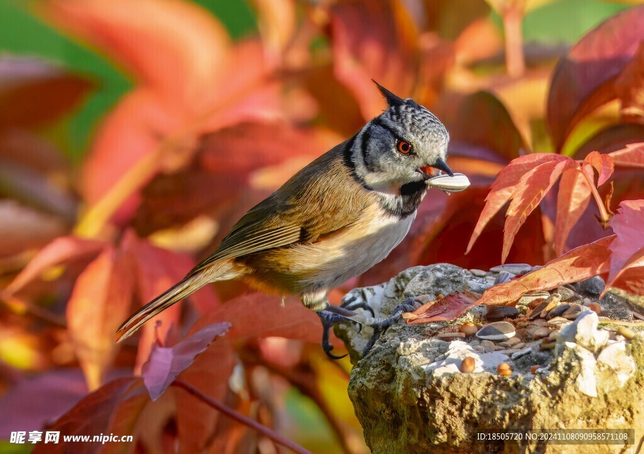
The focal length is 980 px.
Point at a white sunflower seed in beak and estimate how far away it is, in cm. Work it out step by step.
Pixel: (449, 182)
Endpoints: (426, 182), (468, 183)
Size in the image = √((468 - 426)² + (183 - 182)²) = 42 px
Actual size ≈ 1.2 cm
Distance = focal length × actual size / size in the image = 980 × 1.2 / 42 = 28.0 cm
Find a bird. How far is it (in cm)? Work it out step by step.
Pixel: (327, 219)
Endpoints: (119, 341), (446, 132)
Size in the image = √((446 - 119)² + (341 - 132)²) = 388 px
Actual size ≈ 12.5 cm
Distance = focal length × actual size / size in the image = 980 × 12.5 / 388 = 31.6 cm
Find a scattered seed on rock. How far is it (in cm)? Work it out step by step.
Pixel: (512, 268)
Endpoints: (489, 268), (531, 268)
Size in the image = 531 - 489 = 42 px
Actual size ≈ 1.2 cm
Distance = focal length × actual size / size in the image = 980 × 1.2 / 42 = 28.0 cm
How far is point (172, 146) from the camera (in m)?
0.327
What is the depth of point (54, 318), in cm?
32.5
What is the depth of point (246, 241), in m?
0.321
